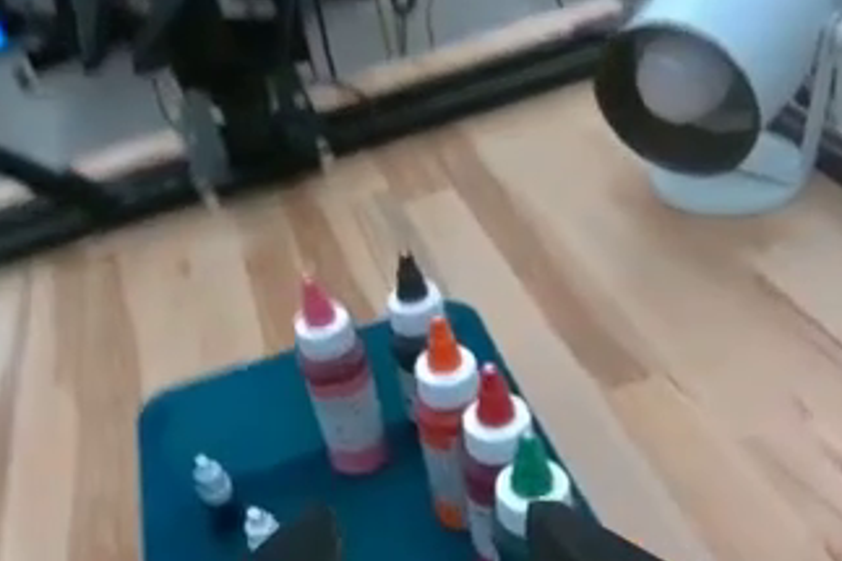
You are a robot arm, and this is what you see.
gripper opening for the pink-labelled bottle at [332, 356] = 3.3 centimetres
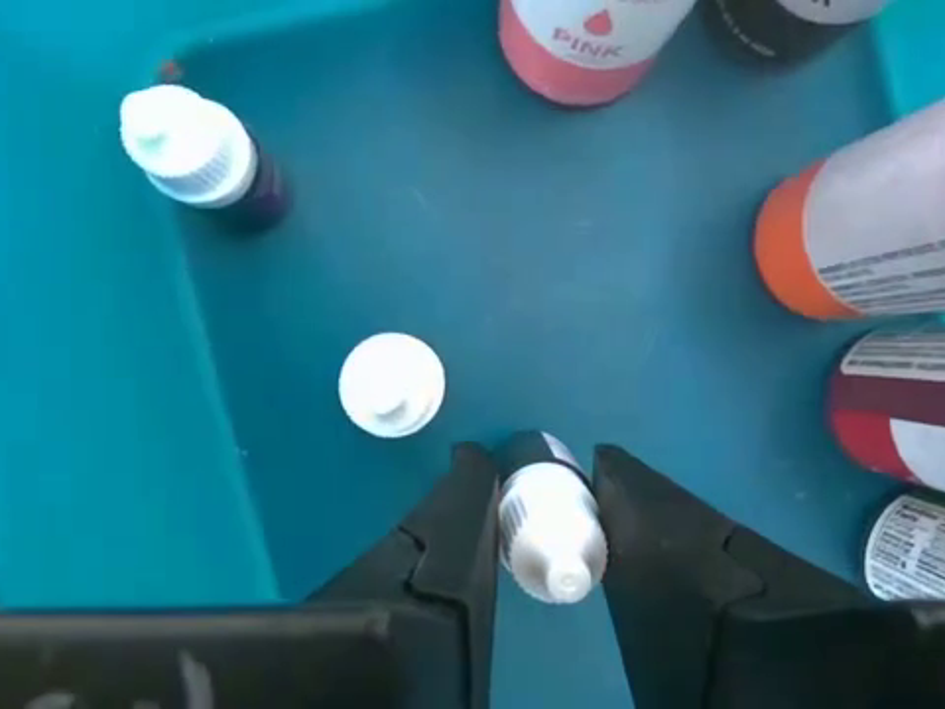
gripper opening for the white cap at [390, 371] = 1.8 centimetres
